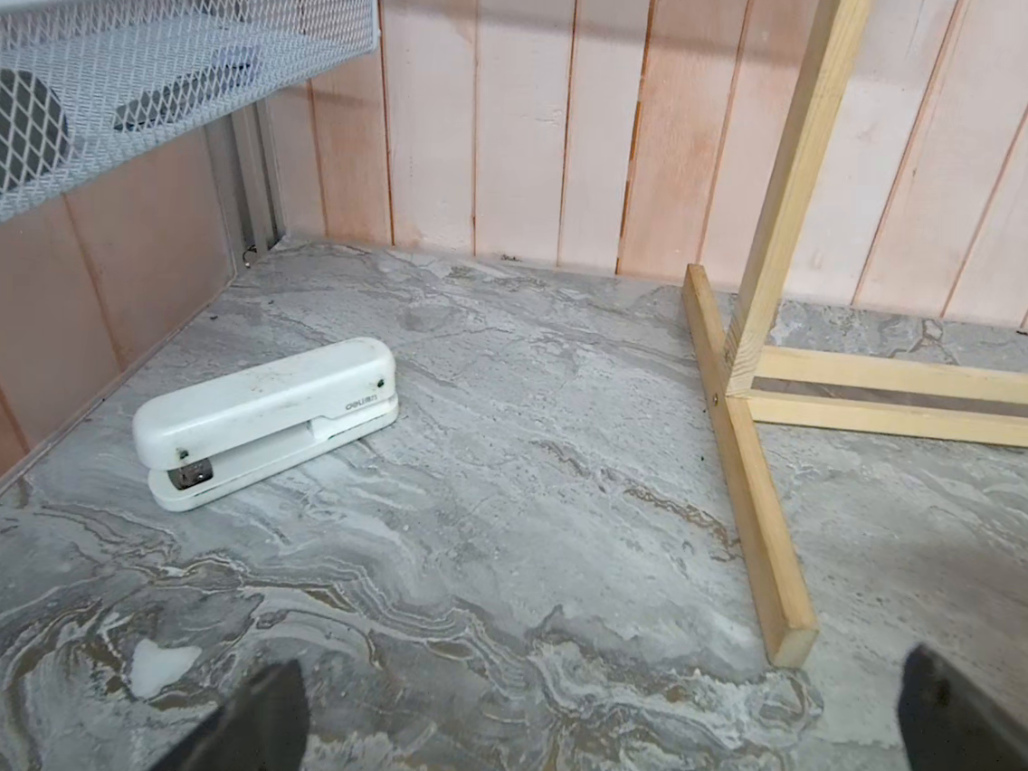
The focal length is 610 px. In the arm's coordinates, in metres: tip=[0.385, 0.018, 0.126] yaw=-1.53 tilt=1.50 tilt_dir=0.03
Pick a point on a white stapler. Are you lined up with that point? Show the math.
White stapler: at (263, 419)
Going straight down, the gripper lands: below the picture
Error right in the picture ~ -0.131 m
Error up in the picture ~ 0.143 m
Picture right, in the arm's axes = (cos(yaw), sin(yaw)) = (cos(-1.53), sin(-1.53)) = (0.041, -0.999)
Picture up, in the arm's axes = (-sin(yaw), cos(yaw)) = (0.999, 0.041)
Move = error right * picture right + error up * picture up = -0.131 * (0.041, -0.999) + 0.143 * (0.999, 0.041) = (0.137, 0.137) m
Goal = tip + move = (0.385, 0.018) + (0.137, 0.137) = (0.522, 0.155) m
Distance to move = sqrt(0.137**2 + 0.137**2) = 0.194 m
Lined up (within 0.02 m)? 0.194 >= 0.02, so no
